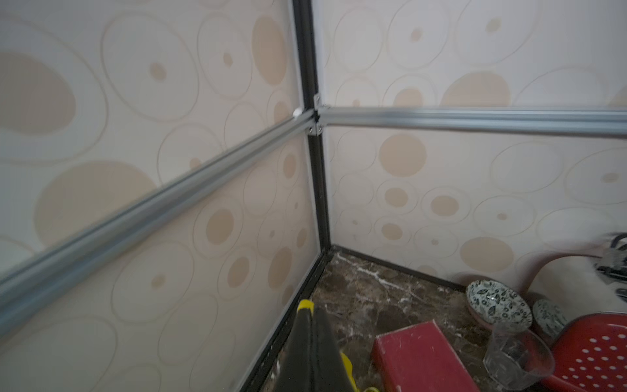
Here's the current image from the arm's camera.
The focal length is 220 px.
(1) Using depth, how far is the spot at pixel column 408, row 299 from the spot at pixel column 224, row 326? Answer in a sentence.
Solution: The real-world distance between the spot at pixel column 408, row 299 and the spot at pixel column 224, row 326 is approximately 17.7 in.
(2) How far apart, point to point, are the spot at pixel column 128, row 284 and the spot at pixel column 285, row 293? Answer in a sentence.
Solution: Measured point to point, the spot at pixel column 128, row 284 and the spot at pixel column 285, row 293 are 16.6 in apart.
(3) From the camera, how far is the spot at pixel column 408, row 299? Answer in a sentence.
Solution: Looking through the camera, the spot at pixel column 408, row 299 is about 22.6 in away.
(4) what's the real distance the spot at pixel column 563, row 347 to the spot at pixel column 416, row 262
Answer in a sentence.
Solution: The direct distance between the spot at pixel column 563, row 347 and the spot at pixel column 416, row 262 works out to 12.3 in.
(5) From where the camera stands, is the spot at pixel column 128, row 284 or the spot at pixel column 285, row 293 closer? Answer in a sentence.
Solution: In this photo, of the spot at pixel column 128, row 284 and the spot at pixel column 285, row 293, the one closer to the camera is the spot at pixel column 128, row 284.
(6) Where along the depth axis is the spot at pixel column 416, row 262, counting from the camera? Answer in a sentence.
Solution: The estimated depth of the spot at pixel column 416, row 262 from the camera is 25.8 in.
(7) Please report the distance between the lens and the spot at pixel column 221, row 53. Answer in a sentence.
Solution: In this image, the depth of the spot at pixel column 221, row 53 is roughly 12.8 in.
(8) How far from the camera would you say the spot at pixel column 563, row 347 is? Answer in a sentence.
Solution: The spot at pixel column 563, row 347 is at a depth of 14.6 in.
